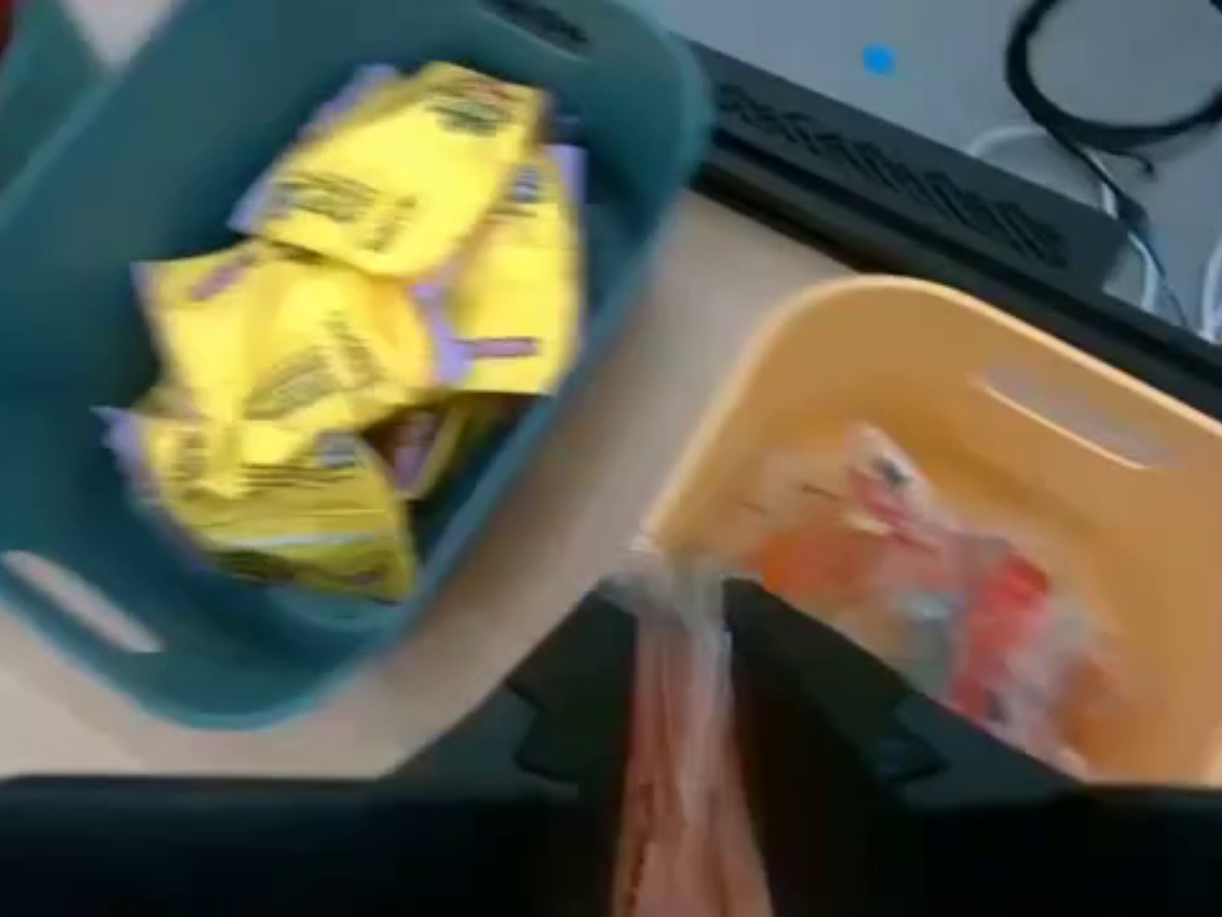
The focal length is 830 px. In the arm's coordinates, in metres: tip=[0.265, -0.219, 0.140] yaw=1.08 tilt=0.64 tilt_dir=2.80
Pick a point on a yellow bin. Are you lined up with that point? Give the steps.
Yellow bin: pixel (1205, 546)
Going straight down, the gripper lands at: (693, 656)
Error right in the image ≈ 0.122 m
Error up in the image ≈ 0.023 m
Image right, in the arm's axes = (cos(yaw), sin(yaw)) = (cos(1.08), sin(1.08)) = (0.471, 0.882)
Image up, in the arm's axes = (-sin(yaw), cos(yaw)) = (-0.882, 0.471)
Move = error right · image right + error up · image up = 0.122 · (0.471, 0.882) + 0.023 · (-0.882, 0.471) = (0.037, 0.118) m
Target = tip + move = (0.265, -0.219) + (0.037, 0.118) = (0.302, -0.101) m
Distance to move = √(0.037² + 0.118²) = 0.124 m
Lined up (within 0.02 m)? 0.124 ≥ 0.02, so no
